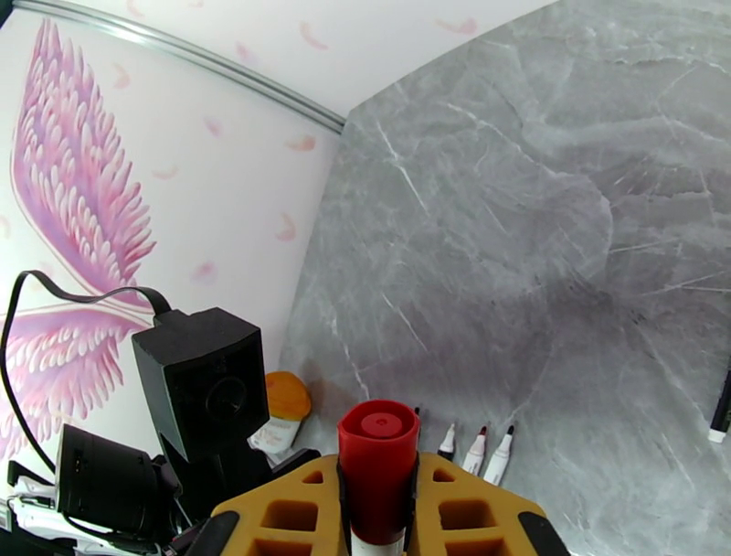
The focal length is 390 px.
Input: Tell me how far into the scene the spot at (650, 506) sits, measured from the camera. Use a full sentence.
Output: The spot at (650, 506) has a depth from the camera of 17.3 cm.
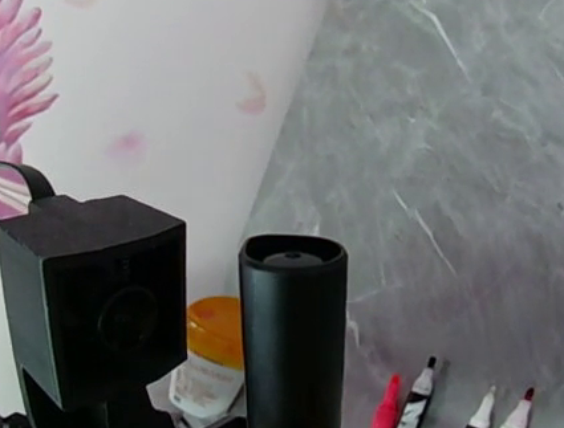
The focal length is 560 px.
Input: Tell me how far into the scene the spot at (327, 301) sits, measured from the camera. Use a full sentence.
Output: The spot at (327, 301) has a depth from the camera of 7.2 cm.
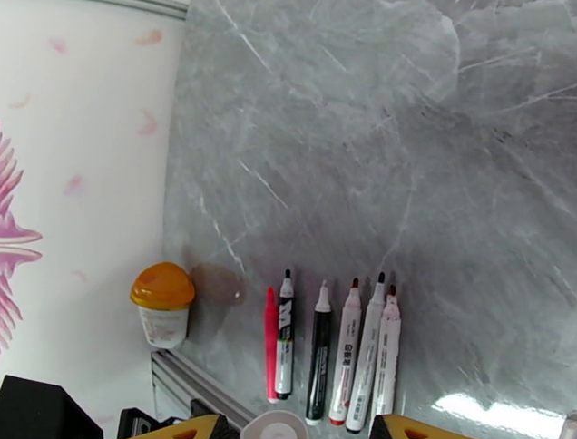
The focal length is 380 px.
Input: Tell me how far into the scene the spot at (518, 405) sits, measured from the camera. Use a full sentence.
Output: The spot at (518, 405) has a depth from the camera of 18.9 cm.
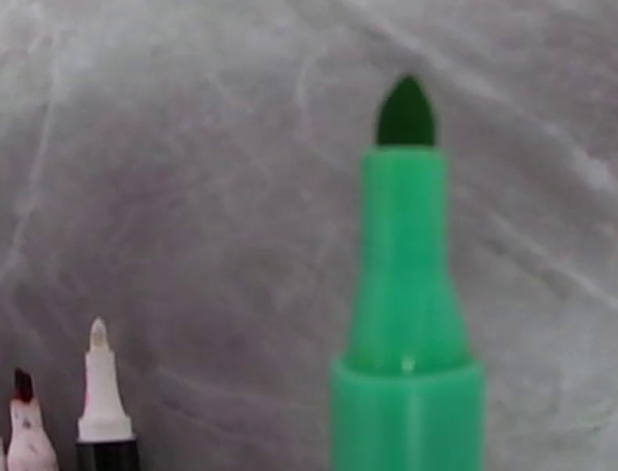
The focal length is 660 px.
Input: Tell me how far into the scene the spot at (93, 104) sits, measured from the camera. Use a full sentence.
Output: The spot at (93, 104) has a depth from the camera of 16.5 cm.
